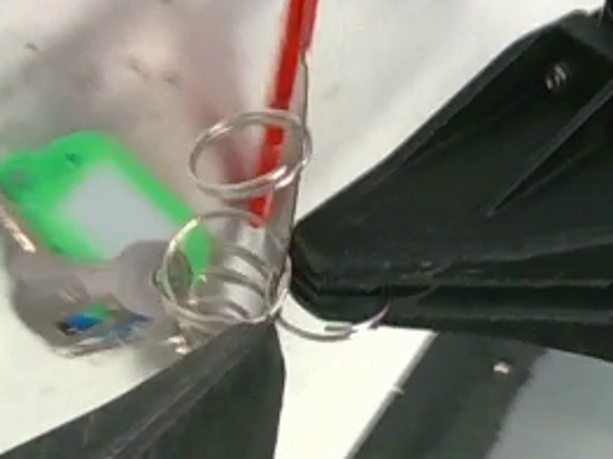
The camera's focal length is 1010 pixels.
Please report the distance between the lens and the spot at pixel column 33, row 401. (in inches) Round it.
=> Measured from the camera, the spot at pixel column 33, row 401 is 11 inches away.
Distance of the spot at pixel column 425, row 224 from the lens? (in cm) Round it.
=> The camera sees the spot at pixel column 425, row 224 at a depth of 20 centimeters.
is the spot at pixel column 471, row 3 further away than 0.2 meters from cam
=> yes
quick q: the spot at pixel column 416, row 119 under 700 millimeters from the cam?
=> yes
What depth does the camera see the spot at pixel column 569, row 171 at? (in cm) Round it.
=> The camera sees the spot at pixel column 569, row 171 at a depth of 20 centimeters.
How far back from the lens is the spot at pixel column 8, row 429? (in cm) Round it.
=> Seen from the camera, the spot at pixel column 8, row 429 lies at a depth of 26 centimeters.
